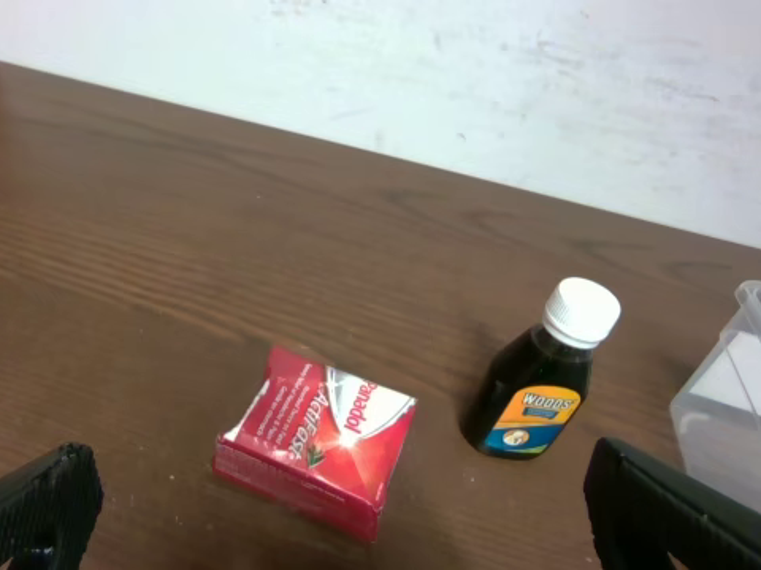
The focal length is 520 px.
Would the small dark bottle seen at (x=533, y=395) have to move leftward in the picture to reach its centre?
yes
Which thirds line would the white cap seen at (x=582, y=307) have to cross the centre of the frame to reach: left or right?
left
